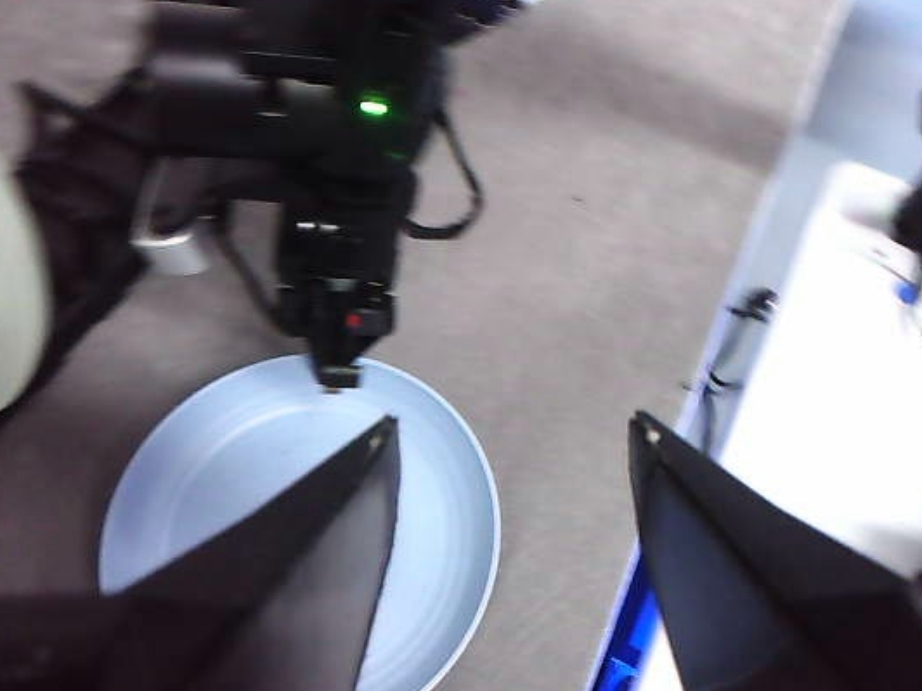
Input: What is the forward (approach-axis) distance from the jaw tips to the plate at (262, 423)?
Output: 29.3cm
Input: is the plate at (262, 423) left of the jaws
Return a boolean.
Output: True
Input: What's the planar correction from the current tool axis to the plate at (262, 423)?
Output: Left: 15.0cm; down: 17.0cm
